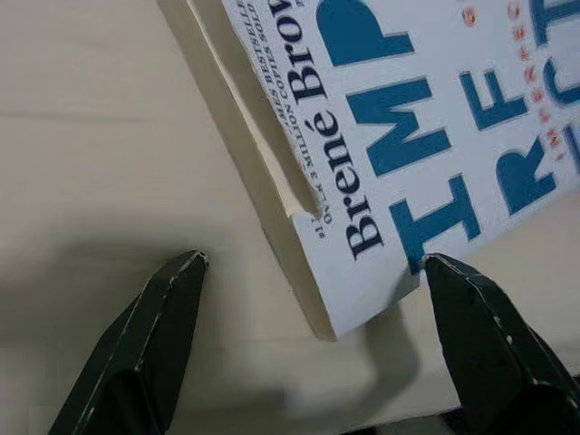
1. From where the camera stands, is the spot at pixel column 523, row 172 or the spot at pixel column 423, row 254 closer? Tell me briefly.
The spot at pixel column 423, row 254 is closer to the camera.
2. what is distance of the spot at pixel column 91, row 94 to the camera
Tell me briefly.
98 millimeters or so.
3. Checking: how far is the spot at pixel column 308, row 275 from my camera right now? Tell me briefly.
It's 105 millimeters away.
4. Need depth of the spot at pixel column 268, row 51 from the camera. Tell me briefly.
The spot at pixel column 268, row 51 sits about 99 millimeters away.
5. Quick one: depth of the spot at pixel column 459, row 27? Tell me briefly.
It's roughly 135 millimeters from the lens.
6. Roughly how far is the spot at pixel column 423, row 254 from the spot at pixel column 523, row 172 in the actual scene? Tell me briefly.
Approximately 63 millimeters.
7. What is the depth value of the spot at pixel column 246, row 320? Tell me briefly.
The spot at pixel column 246, row 320 sits about 109 millimeters away.
